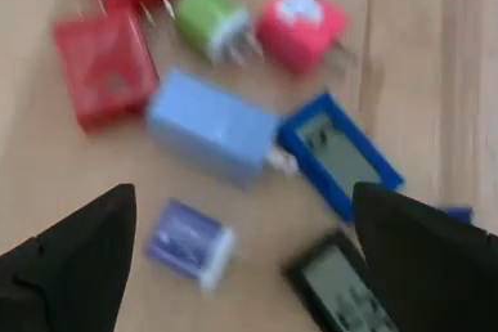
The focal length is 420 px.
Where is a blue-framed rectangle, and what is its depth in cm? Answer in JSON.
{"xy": [339, 151], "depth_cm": 21.4}
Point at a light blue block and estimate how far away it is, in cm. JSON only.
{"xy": [211, 126], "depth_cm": 17.7}
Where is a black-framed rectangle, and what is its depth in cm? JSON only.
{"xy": [344, 299], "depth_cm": 18.5}
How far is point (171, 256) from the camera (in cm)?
17.4
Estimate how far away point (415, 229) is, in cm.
7.9
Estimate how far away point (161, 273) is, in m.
0.204
